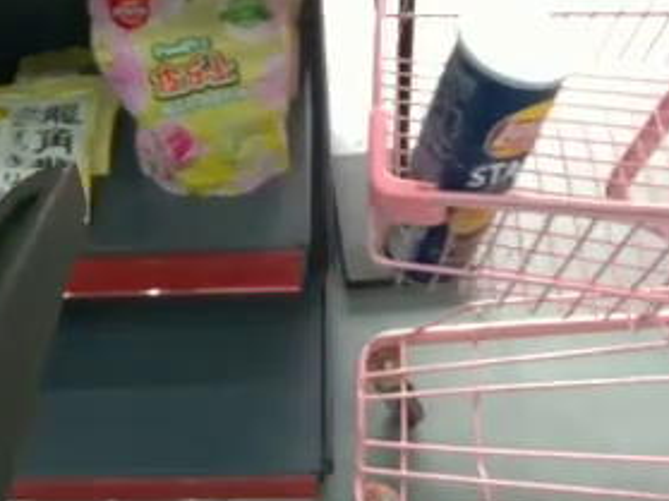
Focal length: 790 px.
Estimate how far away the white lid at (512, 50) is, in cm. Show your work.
Actual size ≈ 5.5 cm
Edge pixels: (463, 50), (564, 50)
Size in the image = 564 - 463 = 101 px
Depth = focal length · actual size / size in the image = 790 · 5.5 / 101 = 43.0 cm
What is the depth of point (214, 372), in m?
1.087
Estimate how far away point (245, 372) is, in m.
1.084
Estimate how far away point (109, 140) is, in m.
0.812
